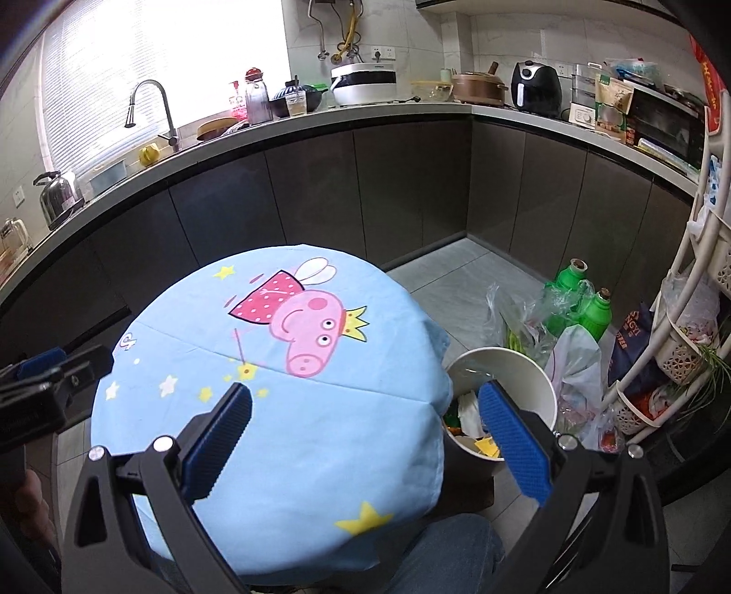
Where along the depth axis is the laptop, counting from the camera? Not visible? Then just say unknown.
unknown
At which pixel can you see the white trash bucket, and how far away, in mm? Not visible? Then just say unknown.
column 543, row 384, 376 mm
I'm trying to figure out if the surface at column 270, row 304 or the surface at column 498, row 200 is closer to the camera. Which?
the surface at column 270, row 304
